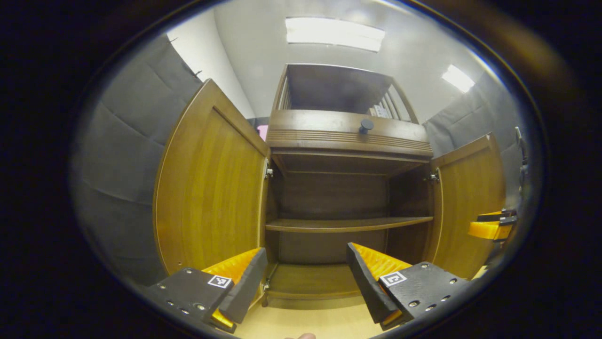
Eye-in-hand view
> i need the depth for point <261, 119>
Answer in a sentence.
Point <261, 119> sits 72.9 cm from the camera.
